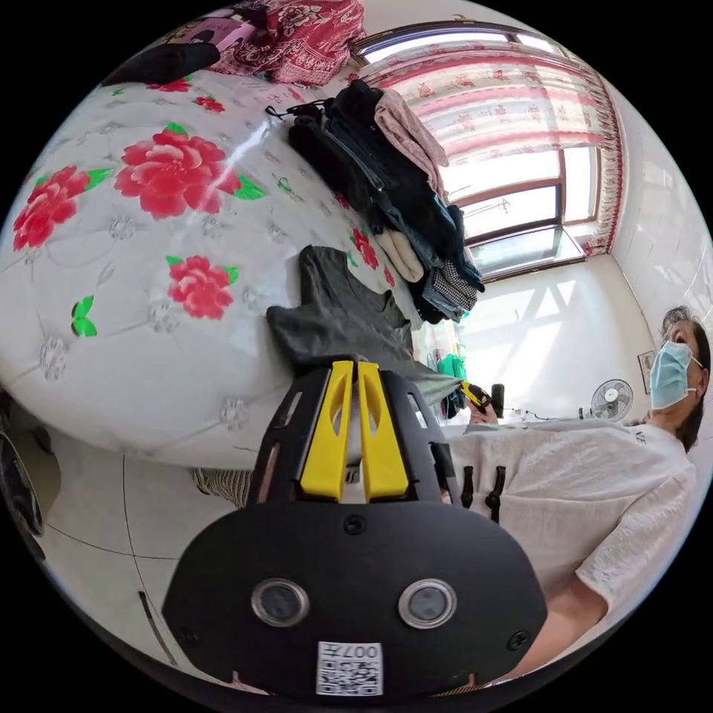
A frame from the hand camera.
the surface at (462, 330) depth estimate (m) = 2.51
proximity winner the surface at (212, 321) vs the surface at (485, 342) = surface at (212, 321)
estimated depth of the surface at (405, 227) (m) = 0.65
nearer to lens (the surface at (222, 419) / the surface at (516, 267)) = surface at (222, 419)
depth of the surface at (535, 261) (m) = 1.84
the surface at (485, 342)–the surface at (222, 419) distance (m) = 2.75
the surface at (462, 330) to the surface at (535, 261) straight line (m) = 1.34
